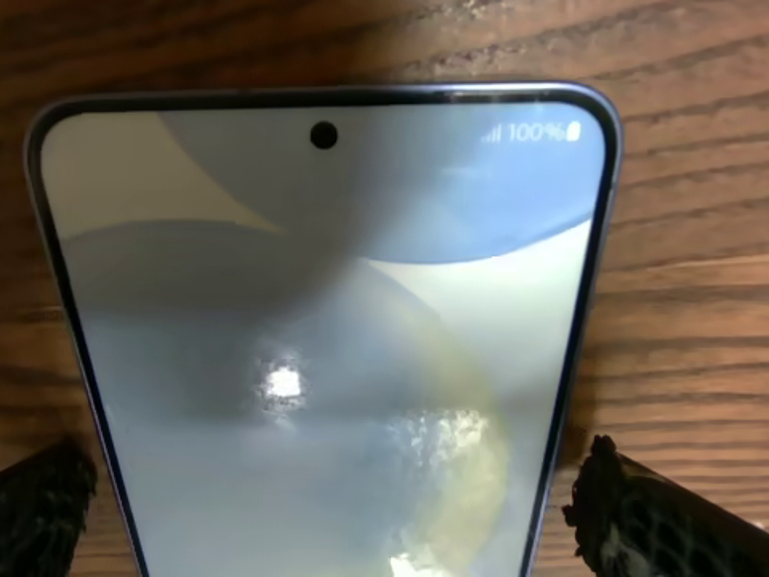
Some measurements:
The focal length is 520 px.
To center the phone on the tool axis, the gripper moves 0.001 meters left and 0.033 meters up.
